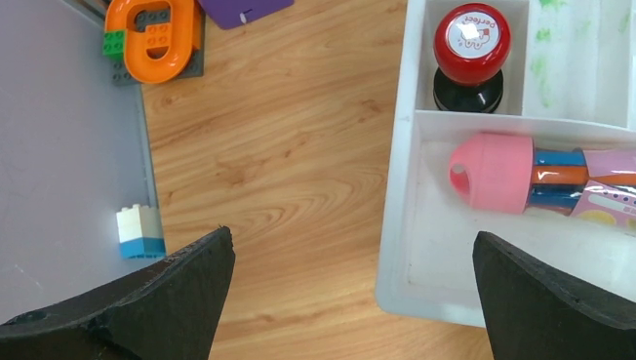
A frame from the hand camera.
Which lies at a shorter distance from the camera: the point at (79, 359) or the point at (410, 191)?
the point at (79, 359)

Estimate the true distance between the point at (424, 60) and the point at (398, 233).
about 0.094 m

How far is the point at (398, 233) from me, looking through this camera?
about 0.198 m

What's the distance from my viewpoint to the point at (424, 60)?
about 0.222 m

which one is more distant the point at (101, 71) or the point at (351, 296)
the point at (101, 71)

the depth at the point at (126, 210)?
about 0.540 m

